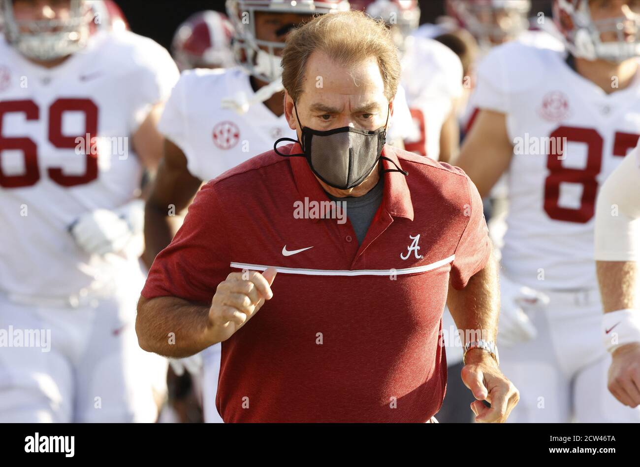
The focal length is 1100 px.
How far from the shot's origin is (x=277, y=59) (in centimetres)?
364

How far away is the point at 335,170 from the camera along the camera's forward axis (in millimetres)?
2408

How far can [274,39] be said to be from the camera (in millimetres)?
3697

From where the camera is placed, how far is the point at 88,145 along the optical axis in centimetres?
415

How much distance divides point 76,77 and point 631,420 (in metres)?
2.40

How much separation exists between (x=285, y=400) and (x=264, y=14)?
1701mm

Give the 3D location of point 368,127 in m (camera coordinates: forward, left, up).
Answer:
(2.43, -0.11, 0.23)

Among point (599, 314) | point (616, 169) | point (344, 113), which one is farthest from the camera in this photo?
point (599, 314)

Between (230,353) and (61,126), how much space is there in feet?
6.36

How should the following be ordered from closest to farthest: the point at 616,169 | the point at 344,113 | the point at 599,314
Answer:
the point at 344,113
the point at 616,169
the point at 599,314

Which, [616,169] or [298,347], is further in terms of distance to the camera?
[616,169]

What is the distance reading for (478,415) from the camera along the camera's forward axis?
2439mm

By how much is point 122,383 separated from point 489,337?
69.9 inches

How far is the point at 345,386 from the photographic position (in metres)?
2.42

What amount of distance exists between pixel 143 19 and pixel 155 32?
184 millimetres

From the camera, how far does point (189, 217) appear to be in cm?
242

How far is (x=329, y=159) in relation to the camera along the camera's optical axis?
239cm

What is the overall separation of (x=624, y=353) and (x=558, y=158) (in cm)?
137

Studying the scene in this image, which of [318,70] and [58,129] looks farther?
[58,129]

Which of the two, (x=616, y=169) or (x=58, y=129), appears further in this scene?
(x=58, y=129)

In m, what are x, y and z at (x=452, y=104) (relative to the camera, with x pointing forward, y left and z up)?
(5.42, -0.66, 0.64)

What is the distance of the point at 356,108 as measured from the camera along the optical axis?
93.9 inches

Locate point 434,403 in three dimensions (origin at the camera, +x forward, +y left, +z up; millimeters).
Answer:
(2578, -271, -399)
